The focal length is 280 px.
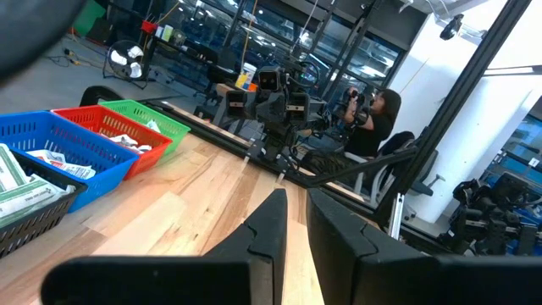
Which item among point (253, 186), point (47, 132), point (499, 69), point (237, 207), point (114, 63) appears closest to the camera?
point (47, 132)

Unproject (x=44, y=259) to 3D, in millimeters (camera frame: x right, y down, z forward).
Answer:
(-216, 99, 257)

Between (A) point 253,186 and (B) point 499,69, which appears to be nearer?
(A) point 253,186

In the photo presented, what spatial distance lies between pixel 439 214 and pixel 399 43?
2517 millimetres

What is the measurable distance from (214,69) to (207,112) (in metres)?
1.573

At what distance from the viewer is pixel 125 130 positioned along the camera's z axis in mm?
506

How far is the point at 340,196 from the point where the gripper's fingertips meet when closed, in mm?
717

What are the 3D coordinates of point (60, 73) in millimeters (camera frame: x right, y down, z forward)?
(-2505, -967, 3204)

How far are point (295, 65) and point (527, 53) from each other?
410.1 cm

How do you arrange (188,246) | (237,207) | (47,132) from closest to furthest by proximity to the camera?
(188,246), (47,132), (237,207)

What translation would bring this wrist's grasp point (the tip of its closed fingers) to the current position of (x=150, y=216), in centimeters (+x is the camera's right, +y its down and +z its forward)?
(-18.0, 6.6, 27.1)

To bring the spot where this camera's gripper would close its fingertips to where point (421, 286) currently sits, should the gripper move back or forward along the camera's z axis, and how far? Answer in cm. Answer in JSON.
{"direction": "back", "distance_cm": 7.2}

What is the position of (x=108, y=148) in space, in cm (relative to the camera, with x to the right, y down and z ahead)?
(-23.8, -0.9, 39.5)

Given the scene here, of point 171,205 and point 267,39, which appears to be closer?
point 171,205

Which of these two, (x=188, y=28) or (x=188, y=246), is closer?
(x=188, y=246)

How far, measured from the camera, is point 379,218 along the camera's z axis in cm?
77.6

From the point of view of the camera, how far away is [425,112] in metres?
4.051

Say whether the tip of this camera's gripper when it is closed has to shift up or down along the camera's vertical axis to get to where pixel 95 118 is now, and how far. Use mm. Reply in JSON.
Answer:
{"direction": "up", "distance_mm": 86}

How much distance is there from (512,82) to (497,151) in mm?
878

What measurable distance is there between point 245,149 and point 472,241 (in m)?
0.700

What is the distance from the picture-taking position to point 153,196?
1.391ft

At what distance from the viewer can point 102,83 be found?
3.490 meters

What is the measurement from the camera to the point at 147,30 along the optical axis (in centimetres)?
380.2

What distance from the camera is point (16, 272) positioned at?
0.777 feet

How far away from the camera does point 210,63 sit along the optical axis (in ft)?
12.947

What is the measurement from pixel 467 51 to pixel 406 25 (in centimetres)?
89.7

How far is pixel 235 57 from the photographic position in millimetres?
4106
